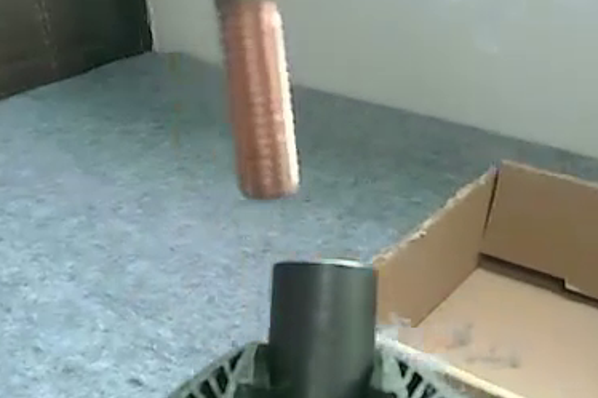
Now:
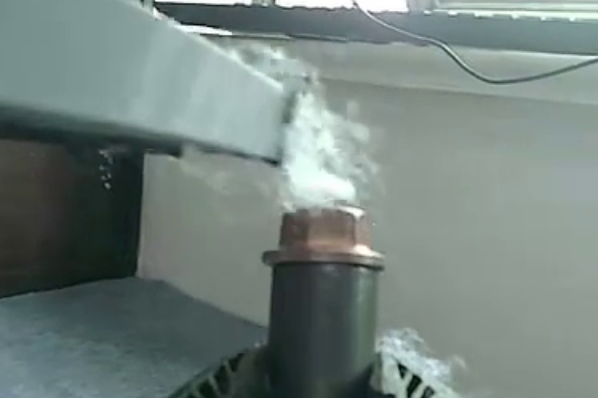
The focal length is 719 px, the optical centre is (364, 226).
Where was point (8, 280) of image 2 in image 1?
[27, 71]
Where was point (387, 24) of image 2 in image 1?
out of view
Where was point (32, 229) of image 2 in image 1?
[36, 13]
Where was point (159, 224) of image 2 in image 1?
out of view
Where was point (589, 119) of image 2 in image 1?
out of view
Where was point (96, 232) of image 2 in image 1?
[103, 7]
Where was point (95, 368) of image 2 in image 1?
[132, 148]
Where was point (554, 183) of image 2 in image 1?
out of view
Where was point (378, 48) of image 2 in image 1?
out of view
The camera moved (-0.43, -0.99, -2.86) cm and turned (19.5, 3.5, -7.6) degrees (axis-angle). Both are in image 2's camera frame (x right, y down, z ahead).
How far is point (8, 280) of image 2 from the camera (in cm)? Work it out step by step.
Same point in image 1: (27, 71)
Lens distortion: small
Without the rotation = (27, 71) rotated by (-19.5, -3.5, 7.6) degrees = (-11, 271)
Parallax in x = -11 - 8 = -19 px
Pixels from centre = -11 - 364 = -375 px
Depth = (focal length * move right - pixels from centre * move ahead) / parallax = (719 * (-0.43) - (-375) * (-2.86)) / (-19) = (-309.17 - 1072.5) / (-19) = -1381.67 / (-19) = 72.7 cm
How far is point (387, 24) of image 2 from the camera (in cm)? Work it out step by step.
Same point in image 1: out of view, so can't triangulate
Depth ~ 54.6 cm
